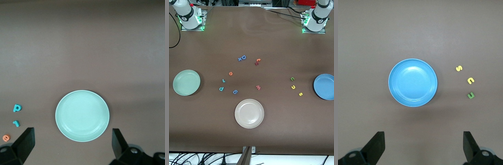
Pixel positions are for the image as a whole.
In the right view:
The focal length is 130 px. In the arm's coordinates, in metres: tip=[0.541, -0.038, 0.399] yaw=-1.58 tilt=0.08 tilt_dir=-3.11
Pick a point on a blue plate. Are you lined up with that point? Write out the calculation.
Blue plate: at (412, 82)
Going straight down, the gripper lands at: (430, 82)
Error right in the image ≈ -0.073 m
Error up in the image ≈ -0.001 m
Image right, in the arm's axes = (cos(yaw), sin(yaw)) = (cos(-1.58), sin(-1.58)) = (-0.009, -1.000)
Image up, in the arm's axes = (-sin(yaw), cos(yaw)) = (1.000, -0.009)
Move = error right × image right + error up × image up = -0.073 × (-0.009, -1.000) + (-0.001) × (1.000, -0.009) = (0.000, 0.073) m
New position = tip + move = (0.541, -0.038) + (0.000, 0.073) = (0.541, 0.035) m
Distance to move = √(0.000² + 0.073²) = 0.073 m
Lined up (within 0.02 m)? 0.073 ≥ 0.02, so no
